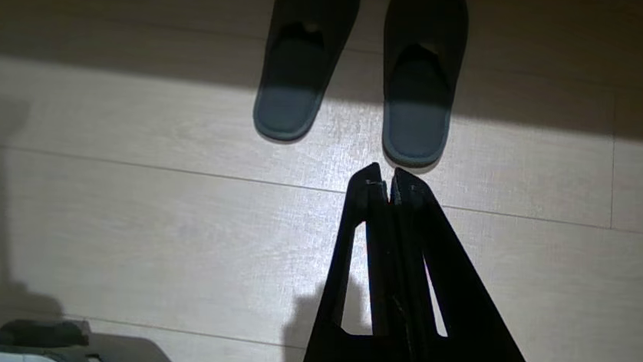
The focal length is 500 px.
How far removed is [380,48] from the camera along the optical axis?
67.1cm

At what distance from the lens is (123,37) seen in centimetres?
68.9

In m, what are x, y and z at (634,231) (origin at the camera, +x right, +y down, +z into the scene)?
(0.396, 0.064, 0.600)

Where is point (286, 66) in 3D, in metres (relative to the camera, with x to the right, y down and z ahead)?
(-0.044, -0.149, 0.655)

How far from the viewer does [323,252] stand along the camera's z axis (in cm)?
61.1

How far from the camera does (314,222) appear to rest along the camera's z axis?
24.49 inches

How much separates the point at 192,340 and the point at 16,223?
0.27m

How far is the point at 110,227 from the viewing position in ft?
2.08

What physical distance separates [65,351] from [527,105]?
1.909 ft

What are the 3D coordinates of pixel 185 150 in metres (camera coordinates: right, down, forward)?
(-0.175, -0.040, 0.652)

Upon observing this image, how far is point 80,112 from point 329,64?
1.090ft

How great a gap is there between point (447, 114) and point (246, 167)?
265 millimetres

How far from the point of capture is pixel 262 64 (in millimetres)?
674

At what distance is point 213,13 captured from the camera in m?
0.69

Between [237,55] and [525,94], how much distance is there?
15.23 inches

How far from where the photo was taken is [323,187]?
0.63 m

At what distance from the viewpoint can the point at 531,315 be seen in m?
0.58

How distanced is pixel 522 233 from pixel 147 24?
1.863 ft
